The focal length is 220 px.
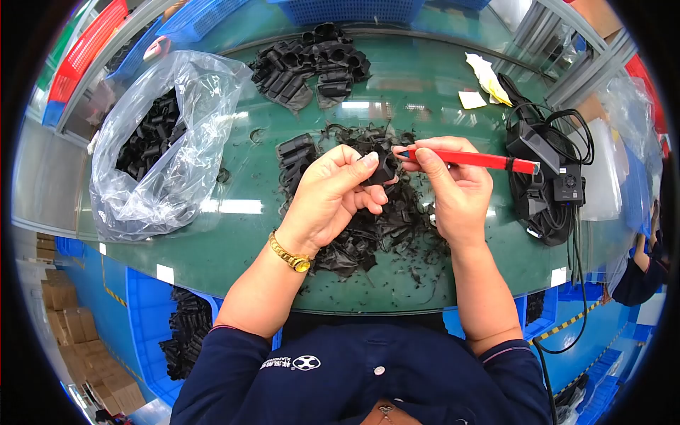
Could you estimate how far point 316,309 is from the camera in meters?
0.315

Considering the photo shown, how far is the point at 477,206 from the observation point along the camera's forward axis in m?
0.184

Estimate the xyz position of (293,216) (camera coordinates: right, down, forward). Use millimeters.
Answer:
(-54, 10, 222)

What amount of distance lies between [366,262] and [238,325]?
211 millimetres

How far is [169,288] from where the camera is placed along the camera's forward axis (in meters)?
0.607

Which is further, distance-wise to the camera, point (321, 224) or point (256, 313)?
point (256, 313)

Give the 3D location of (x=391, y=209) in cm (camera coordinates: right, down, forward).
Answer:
(6.8, 0.4, 31.9)

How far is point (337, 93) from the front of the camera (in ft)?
1.178

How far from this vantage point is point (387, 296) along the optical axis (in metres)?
0.311

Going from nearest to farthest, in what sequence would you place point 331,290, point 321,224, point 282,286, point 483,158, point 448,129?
point 483,158
point 321,224
point 282,286
point 331,290
point 448,129

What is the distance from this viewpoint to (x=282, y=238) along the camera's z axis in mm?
230

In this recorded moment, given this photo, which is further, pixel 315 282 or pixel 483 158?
pixel 315 282

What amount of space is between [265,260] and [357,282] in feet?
0.482

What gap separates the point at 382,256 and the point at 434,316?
302 mm

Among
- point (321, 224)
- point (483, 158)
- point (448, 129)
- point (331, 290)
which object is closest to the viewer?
point (483, 158)

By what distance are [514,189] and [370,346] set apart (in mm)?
359

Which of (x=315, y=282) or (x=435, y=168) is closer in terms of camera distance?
(x=435, y=168)

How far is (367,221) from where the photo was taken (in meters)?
0.316

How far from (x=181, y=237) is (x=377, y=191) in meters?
0.389

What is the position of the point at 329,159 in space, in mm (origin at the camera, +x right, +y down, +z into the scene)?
(-18, -53, 242)

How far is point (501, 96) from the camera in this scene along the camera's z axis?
335 mm

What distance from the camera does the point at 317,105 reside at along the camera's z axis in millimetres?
373

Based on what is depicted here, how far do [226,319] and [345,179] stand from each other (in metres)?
0.258
